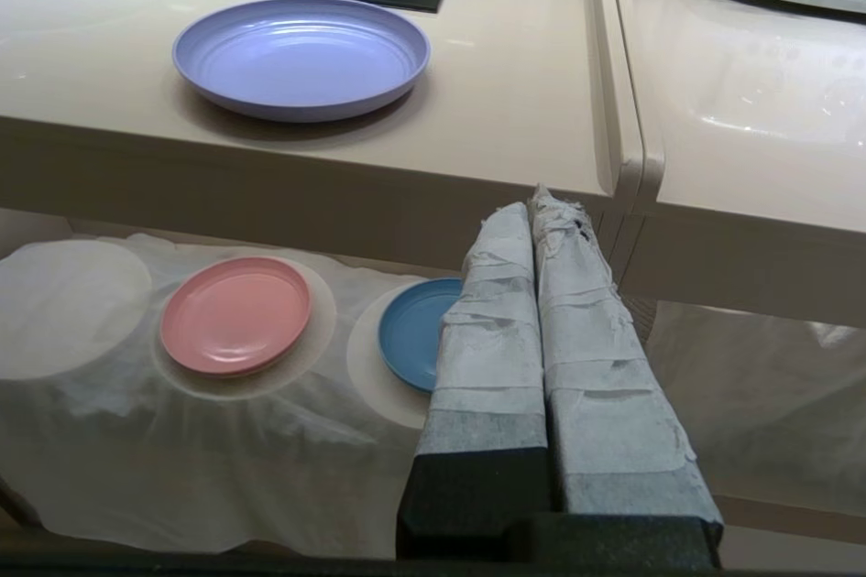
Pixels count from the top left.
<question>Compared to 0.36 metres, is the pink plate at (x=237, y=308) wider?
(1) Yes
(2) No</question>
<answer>2</answer>
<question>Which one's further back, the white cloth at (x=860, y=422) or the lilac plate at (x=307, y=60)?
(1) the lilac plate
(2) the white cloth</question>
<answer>2</answer>
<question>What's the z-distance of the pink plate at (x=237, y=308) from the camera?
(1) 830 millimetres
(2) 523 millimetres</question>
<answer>1</answer>
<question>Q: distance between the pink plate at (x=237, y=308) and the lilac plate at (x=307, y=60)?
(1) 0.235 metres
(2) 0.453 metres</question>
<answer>2</answer>
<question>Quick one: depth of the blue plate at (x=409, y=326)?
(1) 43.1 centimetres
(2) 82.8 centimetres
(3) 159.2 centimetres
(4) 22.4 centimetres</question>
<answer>2</answer>
